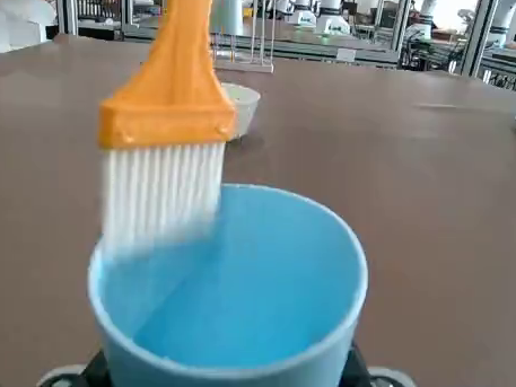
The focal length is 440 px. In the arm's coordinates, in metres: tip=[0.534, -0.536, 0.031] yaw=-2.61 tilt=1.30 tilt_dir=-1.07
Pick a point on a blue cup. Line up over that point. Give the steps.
Blue cup: at (228, 326)
Where the gripper would land: (236, 336)
Error right in the picture ~ -0.003 m
Error up in the picture ~ 0.003 m
Picture right, in the arm's axes = (cos(yaw), sin(yaw)) = (cos(-2.61), sin(-2.61)) = (-0.862, -0.507)
Picture up, in the arm's axes = (-sin(yaw), cos(yaw)) = (0.507, -0.862)
Move = error right * picture right + error up * picture up = -0.003 * (-0.862, -0.507) + 0.003 * (0.507, -0.862) = (0.004, -0.001) m
New position = tip + move = (0.534, -0.536) + (0.004, -0.001) = (0.538, -0.537) m
Length of the move = sqrt(0.004**2 + (-0.001)**2) = 0.004 m
Lined up to begin with (within 0.02 m)? 0.004 < 0.02, so yes
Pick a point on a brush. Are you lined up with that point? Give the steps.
Brush: at (168, 123)
Where the gripper would land: (236, 336)
Error right in the picture ~ -0.022 m
Error up in the picture ~ -0.016 m (measured parallel to the ground, though from here the point appears above the landing spot)
Picture right, in the arm's axes = (cos(yaw), sin(yaw)) = (cos(-2.61), sin(-2.61)) = (-0.862, -0.507)
Picture up, in the arm's axes = (-sin(yaw), cos(yaw)) = (0.507, -0.862)
Move = error right * picture right + error up * picture up = -0.022 * (-0.862, -0.507) + (-0.016) * (0.507, -0.862) = (0.011, 0.025) m
New position = tip + move = (0.534, -0.536) + (0.011, 0.025) = (0.545, -0.511) m
Length of the move = sqrt(0.011**2 + 0.025**2) = 0.027 m
Lined up (within 0.02 m)? 0.027 >= 0.02, so no
